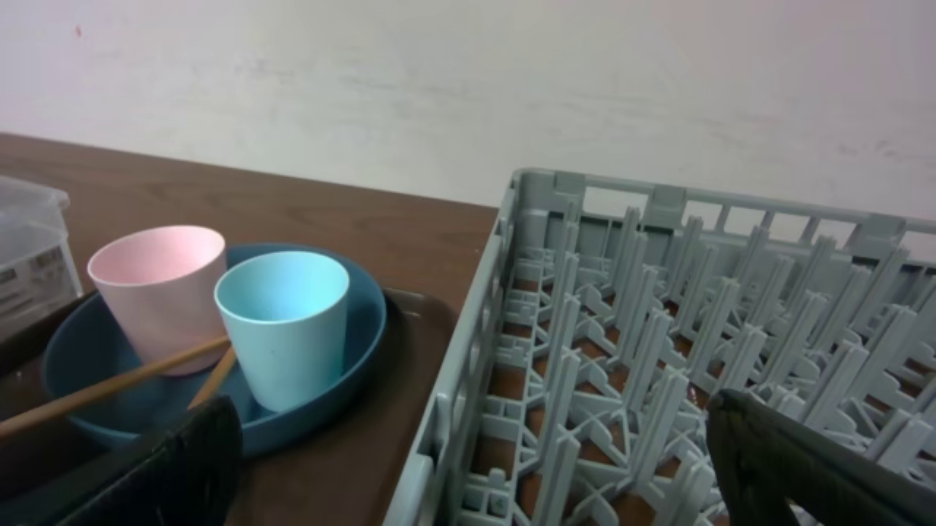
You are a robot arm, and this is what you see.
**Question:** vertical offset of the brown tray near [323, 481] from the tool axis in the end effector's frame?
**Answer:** 0.154 metres down

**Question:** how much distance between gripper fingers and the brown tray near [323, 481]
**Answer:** 0.211 metres

